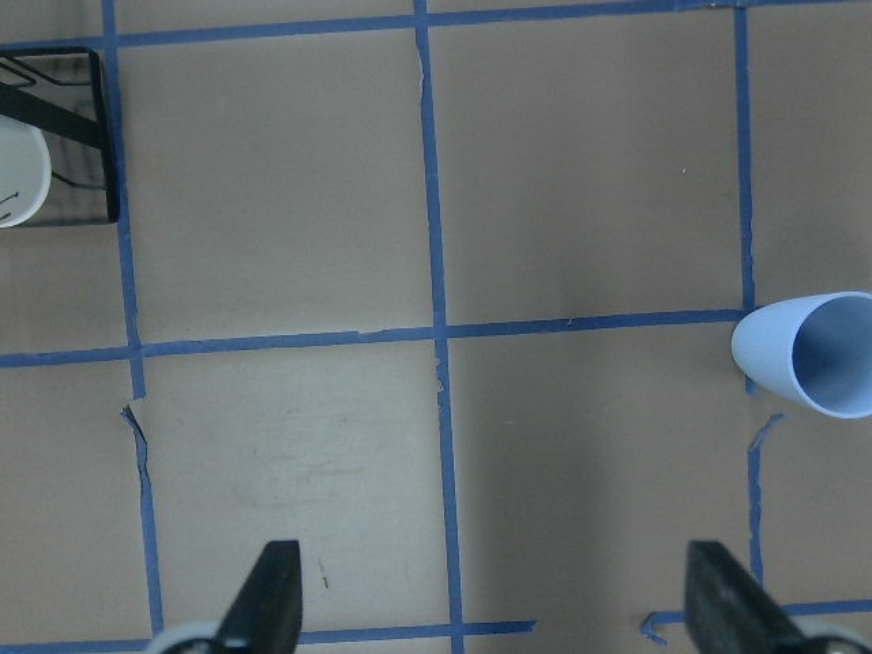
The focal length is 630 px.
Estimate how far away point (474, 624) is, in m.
0.50
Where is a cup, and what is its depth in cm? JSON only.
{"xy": [804, 348], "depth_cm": 48.4}
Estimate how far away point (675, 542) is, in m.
0.50
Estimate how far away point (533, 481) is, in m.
0.50
